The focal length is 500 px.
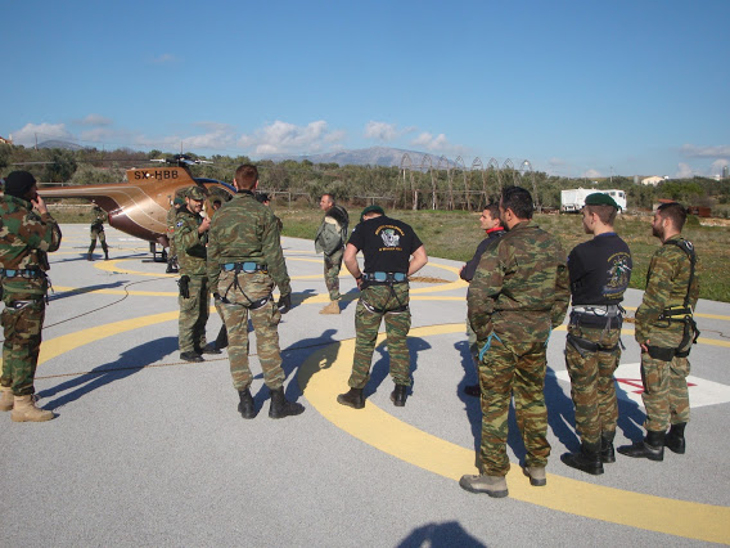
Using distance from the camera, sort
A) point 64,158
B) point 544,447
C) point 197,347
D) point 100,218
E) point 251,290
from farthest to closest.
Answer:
1. point 64,158
2. point 100,218
3. point 197,347
4. point 251,290
5. point 544,447

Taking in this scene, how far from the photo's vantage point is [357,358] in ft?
16.5

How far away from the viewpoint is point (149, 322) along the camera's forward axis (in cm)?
840

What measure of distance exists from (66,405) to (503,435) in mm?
4228

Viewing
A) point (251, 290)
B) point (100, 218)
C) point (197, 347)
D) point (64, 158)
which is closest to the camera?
point (251, 290)

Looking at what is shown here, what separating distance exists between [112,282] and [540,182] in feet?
228

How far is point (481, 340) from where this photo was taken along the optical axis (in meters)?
3.81

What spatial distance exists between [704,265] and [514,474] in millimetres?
17589

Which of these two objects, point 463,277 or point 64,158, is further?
point 64,158

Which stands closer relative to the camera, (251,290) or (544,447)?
(544,447)

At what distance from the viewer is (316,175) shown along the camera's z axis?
216ft

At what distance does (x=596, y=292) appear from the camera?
13.1ft

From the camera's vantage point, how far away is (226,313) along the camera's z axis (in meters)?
4.76

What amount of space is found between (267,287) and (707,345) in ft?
23.6

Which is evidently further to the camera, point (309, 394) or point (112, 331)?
point (112, 331)

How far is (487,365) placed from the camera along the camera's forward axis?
12.0 feet

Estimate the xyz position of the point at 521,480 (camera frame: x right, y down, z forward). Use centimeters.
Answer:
(120, 159, 390)

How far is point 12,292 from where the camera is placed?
4.53m

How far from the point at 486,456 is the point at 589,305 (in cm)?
144

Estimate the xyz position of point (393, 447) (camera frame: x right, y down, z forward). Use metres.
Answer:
(0.25, 1.50, 4.36)

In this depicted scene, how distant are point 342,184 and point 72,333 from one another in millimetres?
51140

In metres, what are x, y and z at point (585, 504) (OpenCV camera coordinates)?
(1.57, 1.64, 3.62)

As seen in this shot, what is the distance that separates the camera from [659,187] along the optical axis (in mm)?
77120
